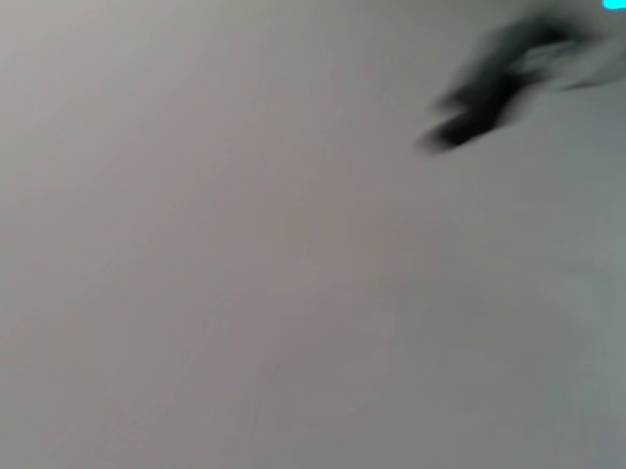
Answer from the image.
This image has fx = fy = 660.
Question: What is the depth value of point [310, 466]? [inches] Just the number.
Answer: 18.1

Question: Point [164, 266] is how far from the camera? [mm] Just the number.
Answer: 499

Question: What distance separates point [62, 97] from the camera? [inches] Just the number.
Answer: 21.8

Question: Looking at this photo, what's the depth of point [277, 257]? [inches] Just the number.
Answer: 21.6

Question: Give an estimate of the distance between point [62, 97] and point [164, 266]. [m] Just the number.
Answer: 0.177

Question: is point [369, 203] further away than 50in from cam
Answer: no

